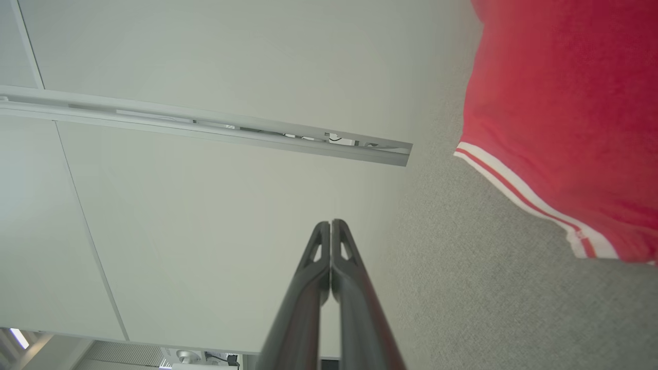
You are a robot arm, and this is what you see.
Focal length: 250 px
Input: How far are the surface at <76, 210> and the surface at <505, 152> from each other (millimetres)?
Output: 1168
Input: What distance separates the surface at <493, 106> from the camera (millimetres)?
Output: 164
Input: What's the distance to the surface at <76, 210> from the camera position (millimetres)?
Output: 821
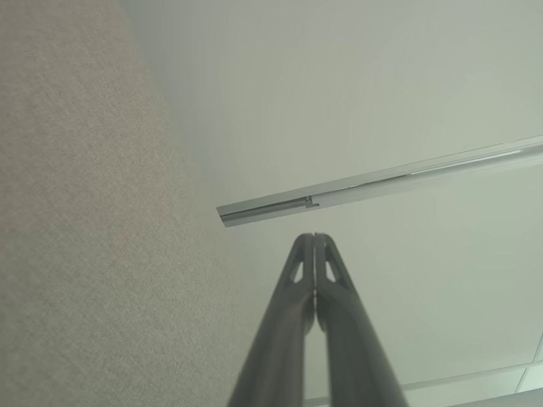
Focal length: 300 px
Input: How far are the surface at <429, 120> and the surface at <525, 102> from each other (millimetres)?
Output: 233
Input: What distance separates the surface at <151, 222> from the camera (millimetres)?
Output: 287
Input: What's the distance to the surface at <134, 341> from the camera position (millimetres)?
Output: 229
